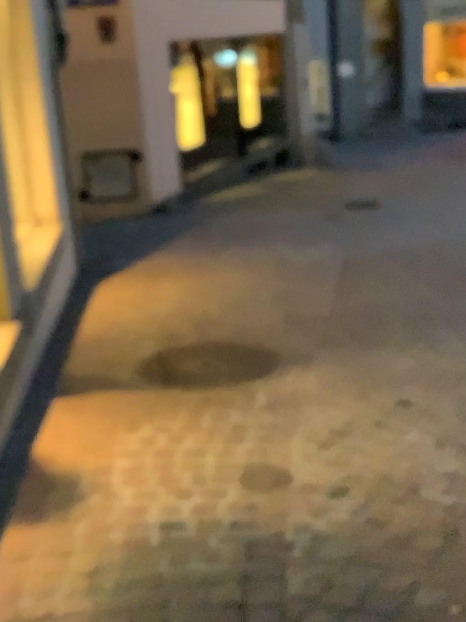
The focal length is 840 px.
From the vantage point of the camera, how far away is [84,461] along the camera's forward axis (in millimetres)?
3169

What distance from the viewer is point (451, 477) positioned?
2.76m

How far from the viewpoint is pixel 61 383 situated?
4.05 m

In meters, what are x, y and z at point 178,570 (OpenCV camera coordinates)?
(-0.15, 0.72, 2.44)

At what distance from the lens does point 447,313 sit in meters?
4.61

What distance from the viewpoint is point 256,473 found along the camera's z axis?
3.01 metres

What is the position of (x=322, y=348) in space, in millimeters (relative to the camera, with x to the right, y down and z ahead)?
(458, 190, 4319)

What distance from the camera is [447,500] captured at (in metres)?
2.61

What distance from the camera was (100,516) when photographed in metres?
2.76

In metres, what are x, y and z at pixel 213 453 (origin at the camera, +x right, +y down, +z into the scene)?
(-0.07, 0.53, 3.20)

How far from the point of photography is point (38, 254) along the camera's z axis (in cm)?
484

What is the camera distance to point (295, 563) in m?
2.42
